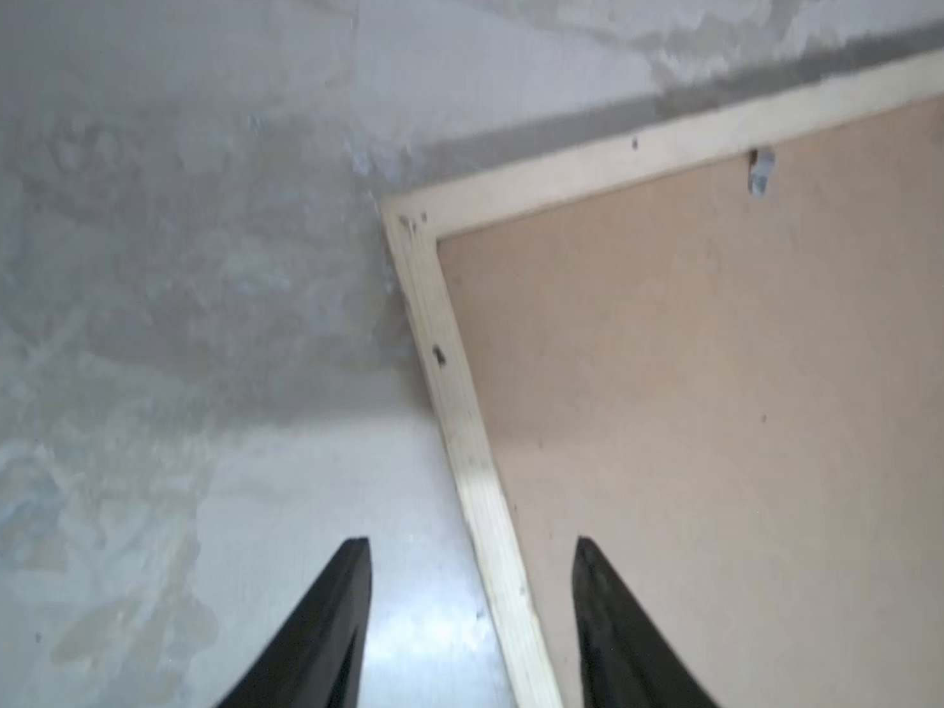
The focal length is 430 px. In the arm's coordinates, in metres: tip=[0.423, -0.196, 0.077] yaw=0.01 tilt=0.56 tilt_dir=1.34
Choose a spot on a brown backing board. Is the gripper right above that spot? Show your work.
Brown backing board: pixel (793, 387)
Where the gripper would land: (443, 485)
Gap right in the picture: about 0.139 m
Gap up in the picture: about 0.031 m
Picture right, in the arm's axes = (cos(yaw), sin(yaw)) = (cos(0.01), sin(0.01)) = (1.000, 0.010)
Picture up, in the arm's axes = (-sin(yaw), cos(yaw)) = (-0.010, 1.000)
Move = gap right * picture right + gap up * picture up = 0.139 * (1.000, 0.010) + 0.031 * (-0.010, 1.000) = (0.139, 0.032) m
Goal = tip + move = (0.423, -0.196) + (0.139, 0.032) = (0.562, -0.164) m
Length of the move = sqrt(0.139^2 + 0.032^2) = 0.143 m
Lined up (within 0.02 m)? 0.143 >= 0.02, so no
